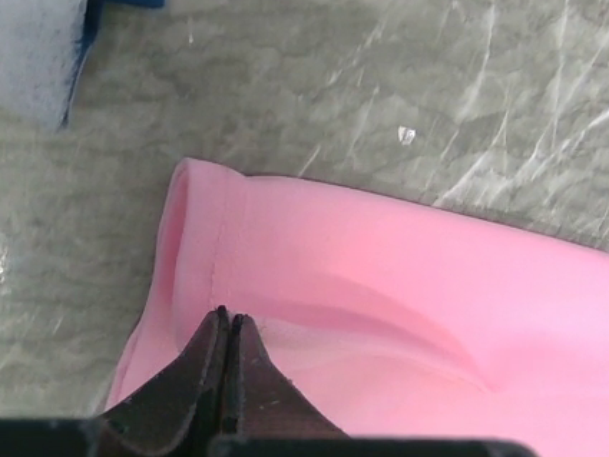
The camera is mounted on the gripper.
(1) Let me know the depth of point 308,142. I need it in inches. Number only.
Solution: 7.6
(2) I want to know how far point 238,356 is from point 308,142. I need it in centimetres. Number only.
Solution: 10.1
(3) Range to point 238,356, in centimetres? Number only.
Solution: 10.9
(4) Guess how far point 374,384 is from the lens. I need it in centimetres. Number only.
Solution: 23.7
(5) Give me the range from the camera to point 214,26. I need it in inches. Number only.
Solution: 6.7
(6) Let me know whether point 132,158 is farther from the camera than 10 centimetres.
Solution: Yes.
